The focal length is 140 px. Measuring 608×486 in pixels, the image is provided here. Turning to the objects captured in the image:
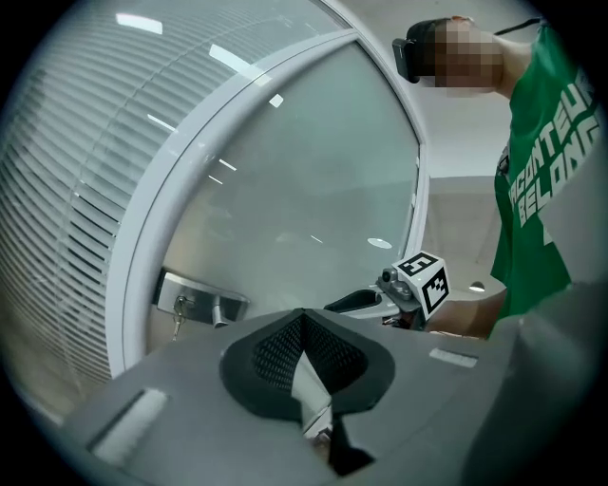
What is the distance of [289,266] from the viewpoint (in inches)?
12.43

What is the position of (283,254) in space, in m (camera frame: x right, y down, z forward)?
(-0.044, 0.030, 0.304)

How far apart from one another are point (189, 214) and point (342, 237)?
1.188 ft

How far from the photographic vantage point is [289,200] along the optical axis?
0.296m

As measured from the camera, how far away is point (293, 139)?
279mm

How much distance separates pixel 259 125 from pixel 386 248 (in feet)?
2.003

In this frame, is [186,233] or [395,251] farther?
[395,251]

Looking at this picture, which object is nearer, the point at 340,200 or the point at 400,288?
the point at 400,288

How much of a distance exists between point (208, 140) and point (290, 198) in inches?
7.26

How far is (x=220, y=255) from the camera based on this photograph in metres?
0.234

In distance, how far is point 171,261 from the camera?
187 mm

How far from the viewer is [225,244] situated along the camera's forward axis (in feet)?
0.776

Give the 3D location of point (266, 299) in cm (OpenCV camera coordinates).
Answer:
(-8.2, 12.8, 29.4)

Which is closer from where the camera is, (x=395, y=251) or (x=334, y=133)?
(x=334, y=133)

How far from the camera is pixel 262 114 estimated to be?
232 millimetres

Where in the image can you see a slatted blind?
(67, 189)

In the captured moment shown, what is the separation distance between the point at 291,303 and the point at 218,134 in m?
0.370

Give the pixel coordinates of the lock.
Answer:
[177,314]

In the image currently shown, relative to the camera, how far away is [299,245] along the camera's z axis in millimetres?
324
